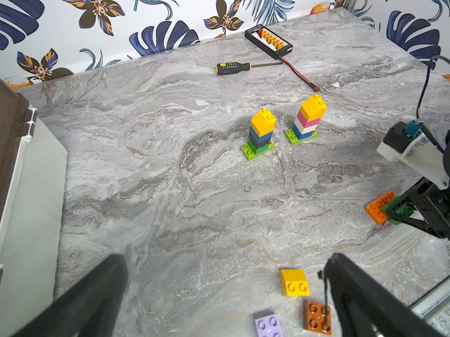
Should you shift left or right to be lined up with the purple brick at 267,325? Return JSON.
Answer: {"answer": "right"}
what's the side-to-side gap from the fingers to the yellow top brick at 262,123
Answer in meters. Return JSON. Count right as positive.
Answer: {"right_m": 0.064}
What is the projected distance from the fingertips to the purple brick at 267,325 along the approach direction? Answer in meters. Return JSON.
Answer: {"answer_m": 0.093}
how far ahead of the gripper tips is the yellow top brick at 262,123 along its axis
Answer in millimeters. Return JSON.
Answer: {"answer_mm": 298}
